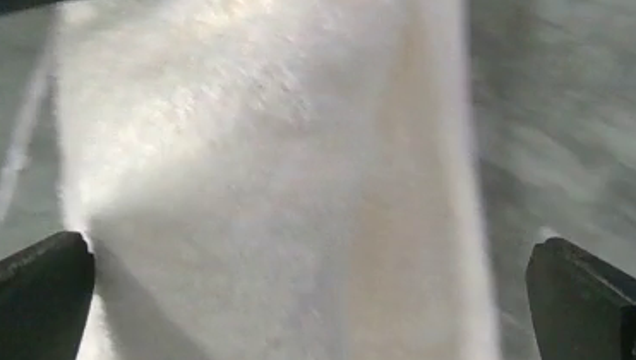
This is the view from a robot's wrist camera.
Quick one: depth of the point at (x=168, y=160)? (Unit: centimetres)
14.2 cm.

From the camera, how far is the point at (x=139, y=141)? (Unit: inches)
5.7 in.

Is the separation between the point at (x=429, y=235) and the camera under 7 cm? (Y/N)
N.

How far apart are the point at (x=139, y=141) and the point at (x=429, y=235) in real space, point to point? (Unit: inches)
2.8 in.

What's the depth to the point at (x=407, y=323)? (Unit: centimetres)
18.2 cm.

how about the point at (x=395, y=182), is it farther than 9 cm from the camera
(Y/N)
Y.

